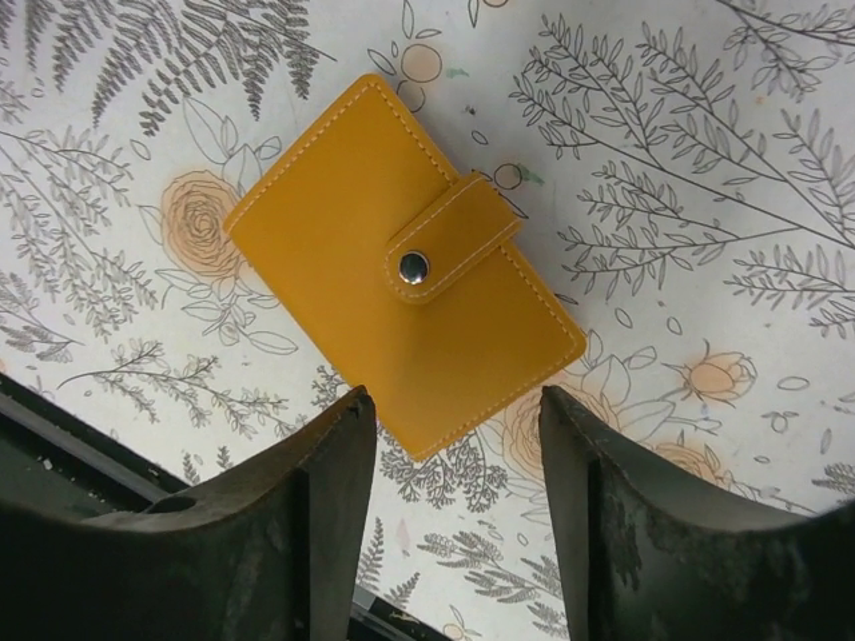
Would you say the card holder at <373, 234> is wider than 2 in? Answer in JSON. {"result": true}
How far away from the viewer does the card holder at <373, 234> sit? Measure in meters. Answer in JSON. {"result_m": 0.176}
